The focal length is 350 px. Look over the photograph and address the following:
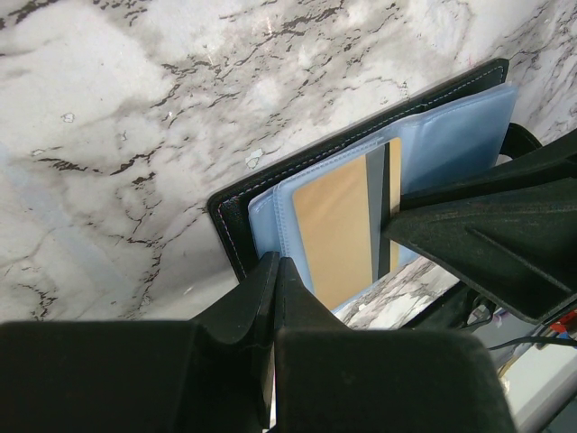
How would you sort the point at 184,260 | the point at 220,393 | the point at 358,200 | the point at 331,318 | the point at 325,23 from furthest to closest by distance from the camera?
the point at 358,200
the point at 184,260
the point at 325,23
the point at 331,318
the point at 220,393

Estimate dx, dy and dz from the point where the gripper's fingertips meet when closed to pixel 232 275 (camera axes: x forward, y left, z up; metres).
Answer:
(0.002, 0.019, -0.005)

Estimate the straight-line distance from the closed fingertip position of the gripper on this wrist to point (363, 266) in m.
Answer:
0.056

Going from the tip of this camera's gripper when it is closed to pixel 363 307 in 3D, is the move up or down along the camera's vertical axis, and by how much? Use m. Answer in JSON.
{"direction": "down", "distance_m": 0.039}

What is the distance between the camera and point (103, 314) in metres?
0.125

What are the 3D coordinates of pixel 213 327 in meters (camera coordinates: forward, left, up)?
(0.074, 0.016, -0.022)

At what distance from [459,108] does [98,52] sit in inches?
5.50

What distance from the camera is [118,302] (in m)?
0.126

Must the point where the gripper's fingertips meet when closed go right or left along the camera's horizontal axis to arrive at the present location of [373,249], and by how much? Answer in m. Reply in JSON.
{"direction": "right", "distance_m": 0.048}

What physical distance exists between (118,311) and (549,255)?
0.581ft

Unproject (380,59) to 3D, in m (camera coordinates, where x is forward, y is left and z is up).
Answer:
(0.132, -0.034, 0.061)

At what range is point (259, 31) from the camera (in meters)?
0.102

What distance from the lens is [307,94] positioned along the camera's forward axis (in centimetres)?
12.3

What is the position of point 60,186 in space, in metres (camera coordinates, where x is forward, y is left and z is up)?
(0.095, 0.063, 0.009)

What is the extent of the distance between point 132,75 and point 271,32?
42 mm

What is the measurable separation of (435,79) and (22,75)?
148mm

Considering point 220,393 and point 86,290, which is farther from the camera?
point 86,290

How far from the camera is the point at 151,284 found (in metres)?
0.130

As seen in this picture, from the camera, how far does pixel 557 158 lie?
0.150m

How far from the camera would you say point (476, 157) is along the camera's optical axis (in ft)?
0.591

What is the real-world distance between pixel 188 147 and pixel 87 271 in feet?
0.172

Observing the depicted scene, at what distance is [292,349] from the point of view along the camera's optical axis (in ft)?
0.103

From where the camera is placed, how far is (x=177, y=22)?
0.090m

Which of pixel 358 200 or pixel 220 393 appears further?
pixel 358 200

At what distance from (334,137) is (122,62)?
0.080 m

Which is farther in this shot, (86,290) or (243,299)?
(86,290)

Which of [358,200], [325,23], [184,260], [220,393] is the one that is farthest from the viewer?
[358,200]
